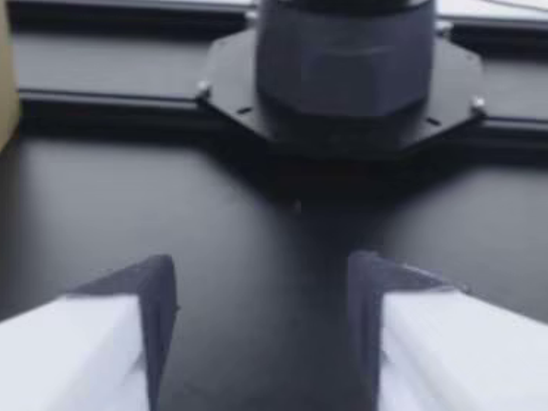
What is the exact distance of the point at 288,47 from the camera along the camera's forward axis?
61.7cm

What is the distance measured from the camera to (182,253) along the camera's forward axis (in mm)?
545

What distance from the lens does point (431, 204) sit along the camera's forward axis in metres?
0.584

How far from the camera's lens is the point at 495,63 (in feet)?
2.420

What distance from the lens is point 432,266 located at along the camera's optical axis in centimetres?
53.4

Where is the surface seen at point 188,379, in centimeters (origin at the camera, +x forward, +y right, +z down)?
(46.2, -4.2, 8.6)

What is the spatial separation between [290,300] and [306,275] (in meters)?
0.023

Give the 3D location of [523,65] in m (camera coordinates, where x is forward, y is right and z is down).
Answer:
(0.735, 0.195, -0.110)

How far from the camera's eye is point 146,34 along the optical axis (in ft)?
2.554

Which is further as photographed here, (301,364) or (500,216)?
(500,216)

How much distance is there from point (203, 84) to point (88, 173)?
0.108 m

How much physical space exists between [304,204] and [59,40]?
0.986 feet

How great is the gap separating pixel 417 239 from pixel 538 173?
112 mm

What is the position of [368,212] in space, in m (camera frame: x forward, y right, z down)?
(0.578, 0.058, 0.004)

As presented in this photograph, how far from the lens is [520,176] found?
1.997 feet

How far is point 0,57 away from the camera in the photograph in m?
0.622

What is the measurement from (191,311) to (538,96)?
338mm

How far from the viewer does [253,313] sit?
19.78 inches

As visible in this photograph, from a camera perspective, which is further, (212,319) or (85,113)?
(85,113)

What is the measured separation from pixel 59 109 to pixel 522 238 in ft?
1.075
